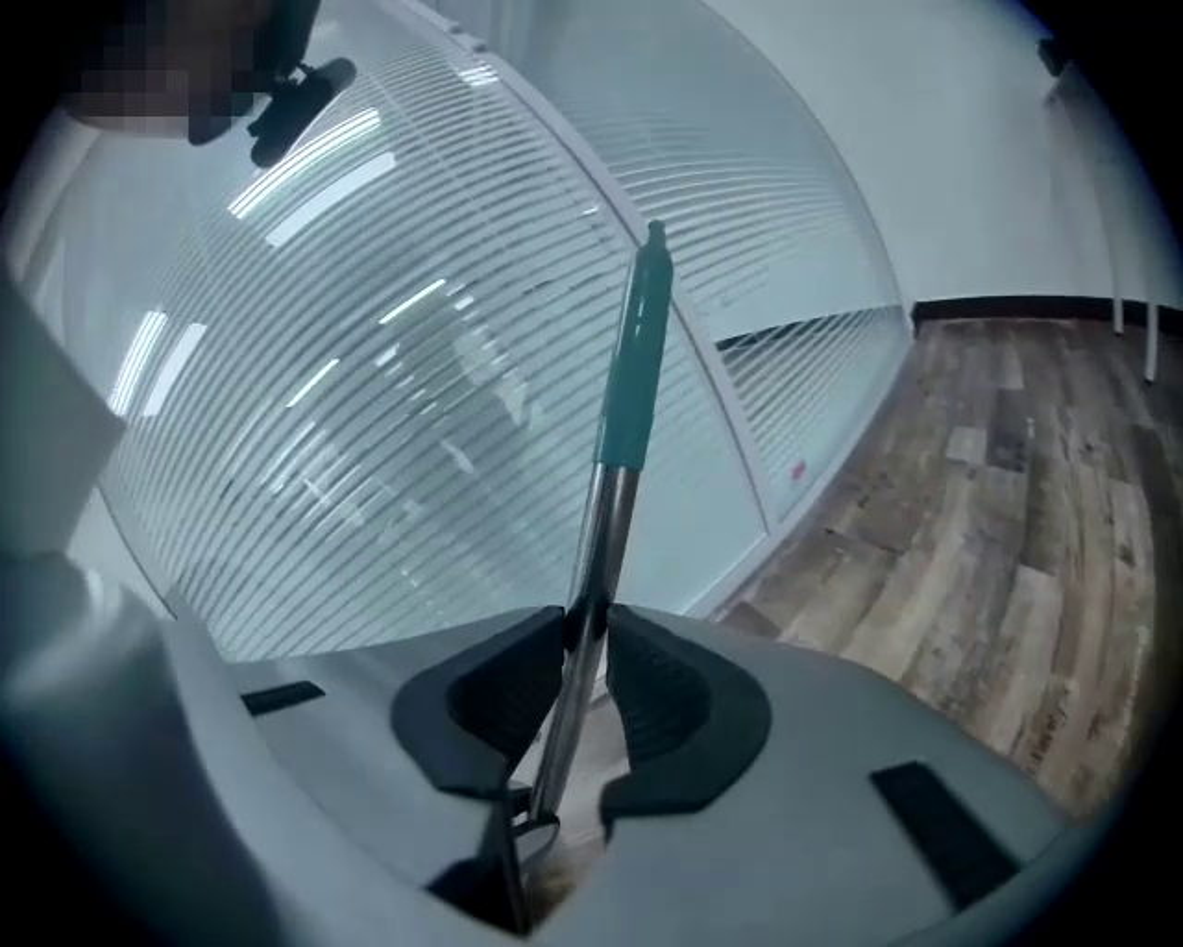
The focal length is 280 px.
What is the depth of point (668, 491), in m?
0.42
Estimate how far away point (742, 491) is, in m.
0.47
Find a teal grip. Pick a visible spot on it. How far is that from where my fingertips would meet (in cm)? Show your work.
Where the fingertips would meet: pixel (573, 598), depth ≈ 10.7 cm
Teal grip: pixel (631, 400), depth ≈ 9.9 cm
Forward = object depth - fingertip depth = 9.9 - 10.7 = -0.8 cm
Right of the fingertips ≈ 2.2 cm
Down from the fingertips ≈ -7.7 cm
Total distance = √(forward² + right² + down²) = √((-0.8)² + 2.2² + (-7.7)²) = 8.0 cm
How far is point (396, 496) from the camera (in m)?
0.31
